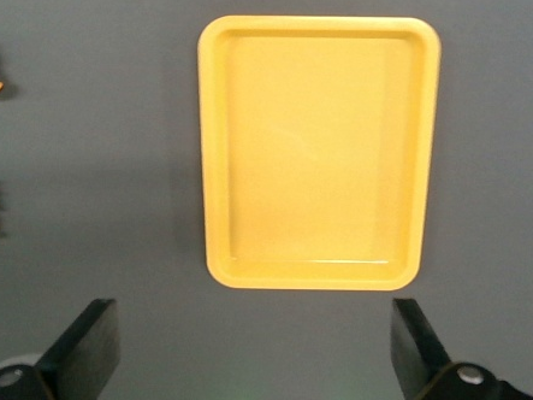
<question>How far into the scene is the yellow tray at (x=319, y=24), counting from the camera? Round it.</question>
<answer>51 centimeters</answer>
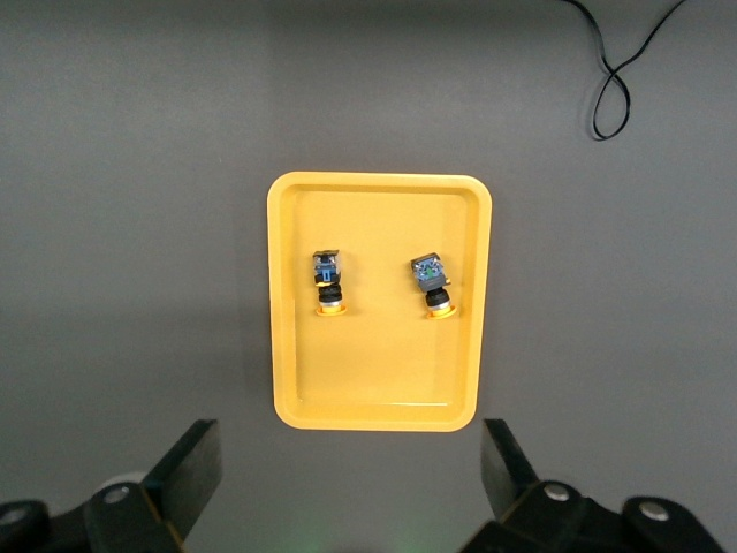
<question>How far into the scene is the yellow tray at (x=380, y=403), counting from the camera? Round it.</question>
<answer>61 centimeters</answer>
